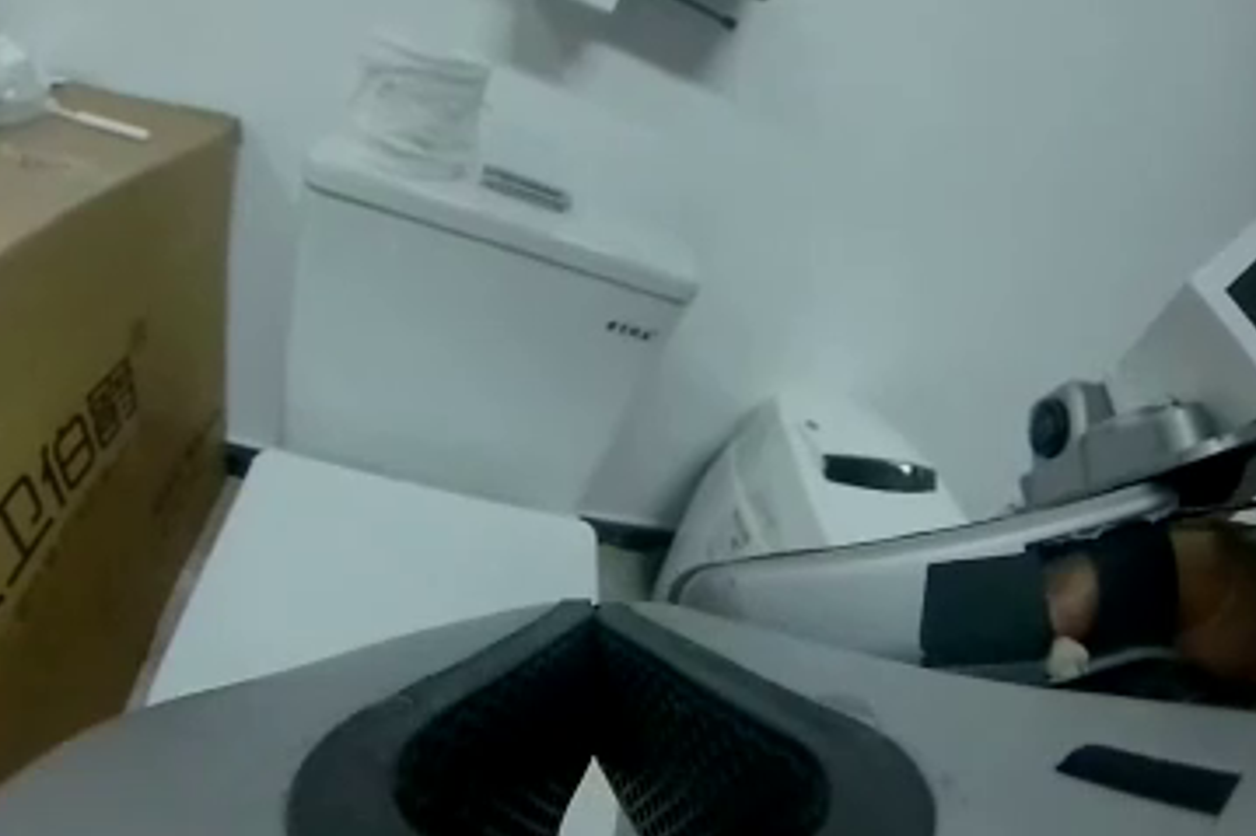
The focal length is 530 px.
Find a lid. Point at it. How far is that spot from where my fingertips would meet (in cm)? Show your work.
Where the fingertips would meet: pixel (615, 588), depth ≈ 11.0 cm
Lid: pixel (641, 260), depth ≈ 45.3 cm
Forward = object depth − fingertip depth = 45.3 − 11.0 = 34.3 cm
Right of the fingertips ≈ 4.7 cm
Down from the fingertips ≈ -12.7 cm
Total distance = √(forward² + right² + down²) = √(34.3² + 4.7² + (-12.7)²) = 36.9 cm
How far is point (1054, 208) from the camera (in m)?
0.75
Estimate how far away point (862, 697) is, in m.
0.07
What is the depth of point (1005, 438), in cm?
105.8
